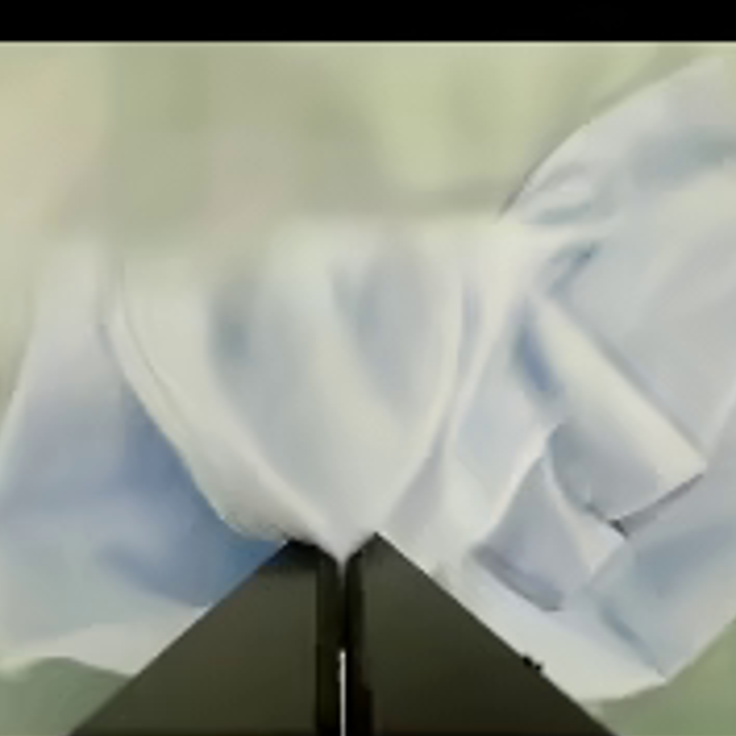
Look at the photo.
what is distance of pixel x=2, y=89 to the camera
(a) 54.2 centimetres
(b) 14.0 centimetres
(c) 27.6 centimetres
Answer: c
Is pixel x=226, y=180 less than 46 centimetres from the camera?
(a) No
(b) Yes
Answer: b
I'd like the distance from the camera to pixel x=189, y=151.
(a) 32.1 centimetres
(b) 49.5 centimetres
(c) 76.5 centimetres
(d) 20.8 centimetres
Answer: a
